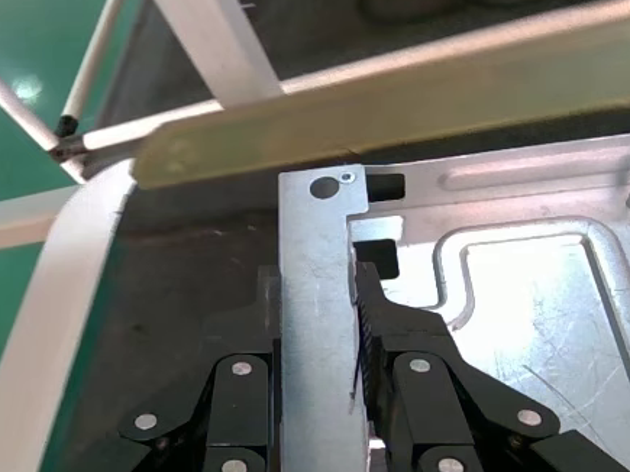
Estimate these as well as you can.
3D distance between the spot at pixel [545, 354] and the plate at [536, 320]:
11 millimeters
distant one of the plate at [536, 320], the spot at pixel [329, 161]:
the spot at pixel [329, 161]
front-most of the spot at pixel [151, 212], the spot at pixel [545, 354]:
the spot at pixel [545, 354]
the spot at pixel [193, 409] vs the spot at pixel [280, 164] closest:
the spot at pixel [193, 409]
lens-to-spot at pixel [325, 259] distance:
169 millimeters
d(the spot at pixel [151, 212], the spot at pixel [291, 275]):
132 millimeters
